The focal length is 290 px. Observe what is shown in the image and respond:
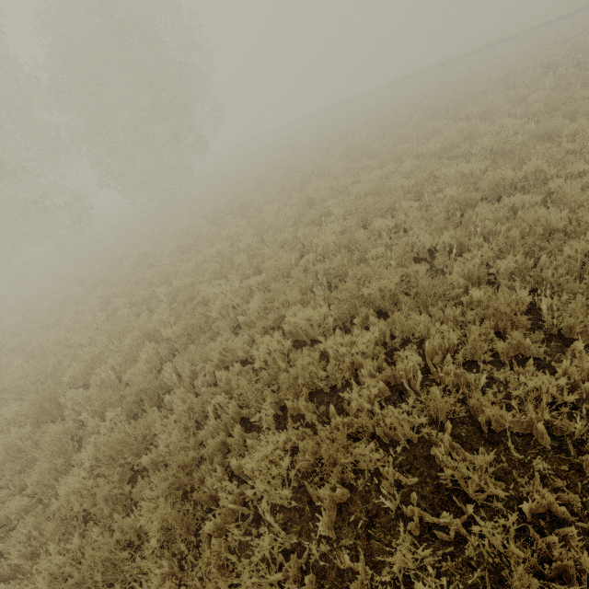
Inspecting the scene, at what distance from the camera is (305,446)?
3.28m

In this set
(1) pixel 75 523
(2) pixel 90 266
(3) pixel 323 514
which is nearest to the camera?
(3) pixel 323 514

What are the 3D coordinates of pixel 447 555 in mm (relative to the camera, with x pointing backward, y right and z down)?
(-2447, 1273, 2168)

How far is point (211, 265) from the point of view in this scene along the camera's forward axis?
8.07 m

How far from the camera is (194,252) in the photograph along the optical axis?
940 centimetres

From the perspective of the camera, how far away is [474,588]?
2256mm

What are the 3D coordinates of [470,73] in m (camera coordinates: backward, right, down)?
(-19.31, 11.56, -14.51)

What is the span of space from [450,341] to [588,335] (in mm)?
1424

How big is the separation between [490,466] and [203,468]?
123 inches

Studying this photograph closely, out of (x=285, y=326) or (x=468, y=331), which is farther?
(x=285, y=326)

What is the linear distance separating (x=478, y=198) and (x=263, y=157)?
70.8 feet

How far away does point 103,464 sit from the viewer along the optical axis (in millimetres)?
4344

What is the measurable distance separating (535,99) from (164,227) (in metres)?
16.6

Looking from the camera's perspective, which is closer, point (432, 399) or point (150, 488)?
point (432, 399)

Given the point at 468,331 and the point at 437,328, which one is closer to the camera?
the point at 468,331

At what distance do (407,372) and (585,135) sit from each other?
7.26m

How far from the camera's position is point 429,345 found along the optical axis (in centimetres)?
382

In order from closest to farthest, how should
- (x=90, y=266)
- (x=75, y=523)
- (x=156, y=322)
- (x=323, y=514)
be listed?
(x=323, y=514) → (x=75, y=523) → (x=156, y=322) → (x=90, y=266)

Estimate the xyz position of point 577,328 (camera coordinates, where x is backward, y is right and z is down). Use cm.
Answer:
(-332, 319, 38)

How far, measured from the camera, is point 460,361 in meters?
3.65

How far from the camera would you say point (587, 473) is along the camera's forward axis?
2.51m

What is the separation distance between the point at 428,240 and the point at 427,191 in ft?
9.30
